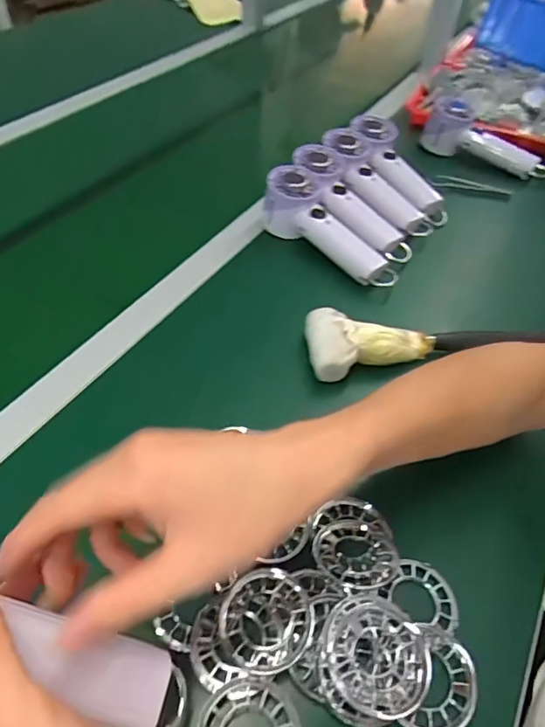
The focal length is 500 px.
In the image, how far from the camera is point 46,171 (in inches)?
61.59

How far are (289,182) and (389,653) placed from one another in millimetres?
476

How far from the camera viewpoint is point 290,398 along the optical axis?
676mm

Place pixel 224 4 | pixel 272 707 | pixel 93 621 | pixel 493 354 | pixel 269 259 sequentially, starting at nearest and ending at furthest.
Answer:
pixel 93 621
pixel 272 707
pixel 493 354
pixel 269 259
pixel 224 4

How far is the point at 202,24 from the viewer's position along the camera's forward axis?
125.8cm

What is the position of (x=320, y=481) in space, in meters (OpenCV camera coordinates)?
(0.023, 0.057, 0.239)

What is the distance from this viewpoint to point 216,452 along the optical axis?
0.771 feet

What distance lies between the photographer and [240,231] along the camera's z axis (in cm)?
60.8

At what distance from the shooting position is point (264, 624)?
1.029 feet

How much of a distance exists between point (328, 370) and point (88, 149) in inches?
54.28

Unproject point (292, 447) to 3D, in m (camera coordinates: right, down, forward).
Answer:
(0.010, 0.041, 0.245)

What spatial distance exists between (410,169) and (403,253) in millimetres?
176

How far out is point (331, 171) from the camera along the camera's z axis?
619 millimetres

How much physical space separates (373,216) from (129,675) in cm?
53.1

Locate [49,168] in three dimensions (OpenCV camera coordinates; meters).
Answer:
(-0.698, -0.611, 1.556)

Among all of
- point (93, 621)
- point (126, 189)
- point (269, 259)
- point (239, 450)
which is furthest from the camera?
point (126, 189)

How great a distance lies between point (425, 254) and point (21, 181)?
1451mm

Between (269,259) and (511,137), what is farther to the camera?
(511,137)

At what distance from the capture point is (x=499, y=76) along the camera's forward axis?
0.875 meters

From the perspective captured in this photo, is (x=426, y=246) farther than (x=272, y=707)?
Yes

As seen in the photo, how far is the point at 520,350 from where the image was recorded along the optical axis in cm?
37.1

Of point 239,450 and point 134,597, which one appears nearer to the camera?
point 134,597

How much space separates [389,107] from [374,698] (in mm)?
1100
